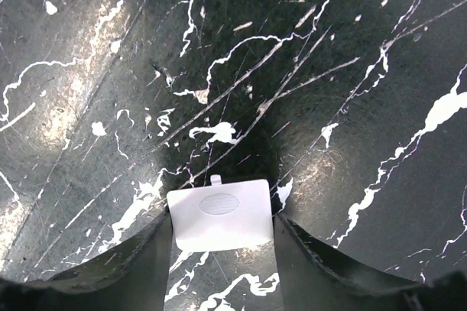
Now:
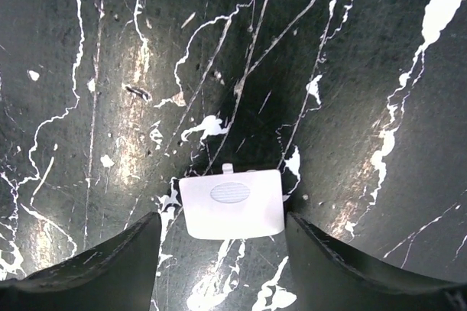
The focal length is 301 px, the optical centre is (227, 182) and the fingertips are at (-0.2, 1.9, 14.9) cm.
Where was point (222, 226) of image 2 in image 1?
[201, 236]
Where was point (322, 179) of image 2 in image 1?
[303, 214]
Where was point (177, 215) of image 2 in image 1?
[153, 206]
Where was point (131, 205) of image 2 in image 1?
[106, 182]
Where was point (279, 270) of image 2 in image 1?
[231, 286]
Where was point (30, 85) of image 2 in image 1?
[41, 17]
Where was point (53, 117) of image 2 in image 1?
[55, 61]
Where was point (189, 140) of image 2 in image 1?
[196, 139]
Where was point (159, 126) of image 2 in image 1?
[171, 114]
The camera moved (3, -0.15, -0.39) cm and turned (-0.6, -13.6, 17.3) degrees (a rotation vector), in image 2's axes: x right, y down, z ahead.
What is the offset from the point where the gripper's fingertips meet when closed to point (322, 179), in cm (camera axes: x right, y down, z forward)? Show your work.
In image 1: (303, 214)
Lens distortion: small
Corrected for the turn = (303, 214) rotated by (0.6, 13.6, -17.3) degrees = (391, 176)
Disparity in x = 391 − 322 = 69 px
Pixels from centre = 391 − 227 = 164 px
Depth = (focal length × move right − pixels from centre × move ahead) ÷ disparity = (301 × 3 − 164 × (-0.39)) ÷ 69 = (903 − (-63.96)) ÷ 69 = 966.96 ÷ 69 = 14.0 cm
Right of the camera = (x − centre x) × depth ÷ focal length = (322 − 227) × 14.0 ÷ 301 = 4.4 cm
Down from the camera = (y − centre y) × depth ÷ focal length = (179 − 182) × 14.0 ÷ 301 = -0.1 cm
From the fingertips = (right, down, depth) − fingertips = (4.4, -0.1, 14.0) − (-0.2, 1.9, 14.9) = (4.6, -2.0, -0.9) cm
Would closing now pinch that exact spot? no
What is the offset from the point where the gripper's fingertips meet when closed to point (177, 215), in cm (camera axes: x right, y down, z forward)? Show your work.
In image 1: (153, 206)
Lens distortion: small
Corrected for the turn = (153, 206) rotated by (0.6, 13.6, -17.3) degrees = (235, 212)
Disparity in x = 235 − 177 = 58 px
Pixels from centre = 235 − 227 = 8 px
Depth = (focal length × move right − pixels from centre × move ahead) ÷ disparity = (301 × 3 − 8 × (-0.39)) ÷ 58 = (903 − (-3.12)) ÷ 58 = 906.12 ÷ 58 = 15.6 cm
Right of the camera = (x − centre x) × depth ÷ focal length = (177 − 227) × 15.6 ÷ 301 = -2.6 cm
Down from the camera = (y − centre y) × depth ÷ focal length = (215 − 182) × 15.6 ÷ 301 = 1.7 cm
From the fingertips = (right, down, depth) − fingertips = (-2.6, 1.7, 15.6) − (-0.2, 1.9, 14.9) = (-2.4, -0.2, 0.7) cm
Would closing now pinch that exact spot? maybe
